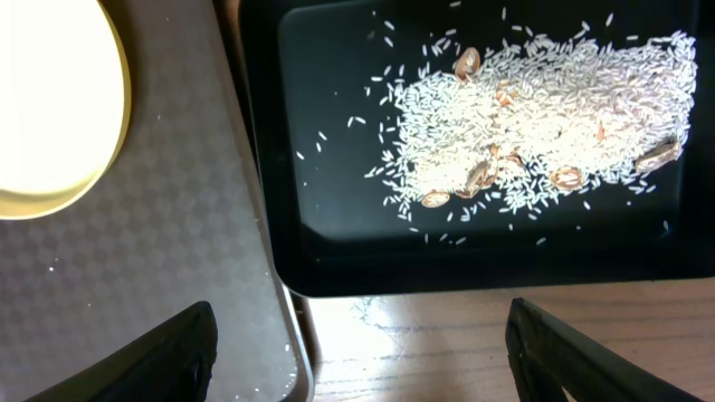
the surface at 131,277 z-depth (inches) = 11
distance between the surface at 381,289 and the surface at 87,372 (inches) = 7
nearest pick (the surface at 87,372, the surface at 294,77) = surface at 87,372
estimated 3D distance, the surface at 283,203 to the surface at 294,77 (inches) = 3
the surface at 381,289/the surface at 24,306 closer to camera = surface at 381,289
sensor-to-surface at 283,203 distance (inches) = 9
